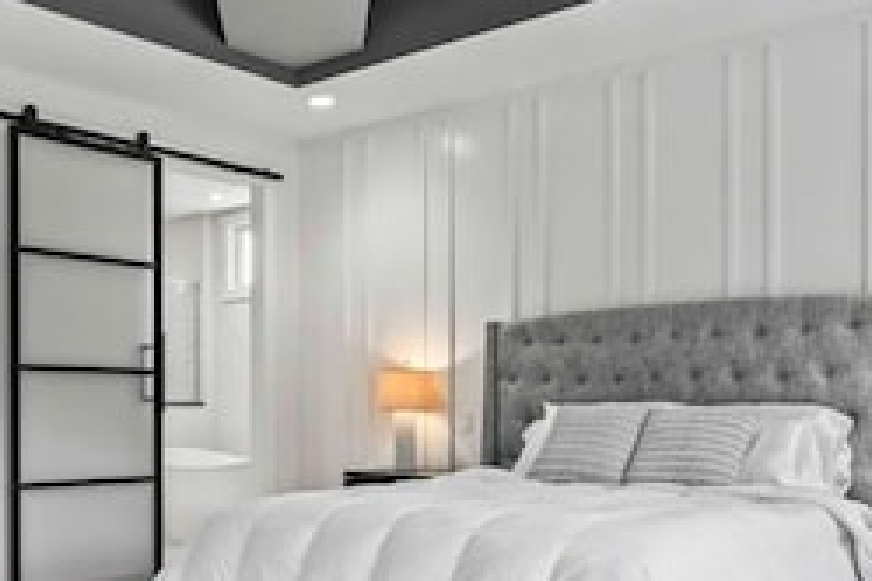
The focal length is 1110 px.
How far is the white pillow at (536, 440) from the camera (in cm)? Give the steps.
Opposite edges: (549, 403), (518, 474)
Physical span ≈ 33.6 cm
Apparent span = √((549 − 518)² + (474 − 403)²) = 77 px
Distance = focal length × physical span ÷ apparent span = 1110 × 33.6 ÷ 77 = 484.4 cm
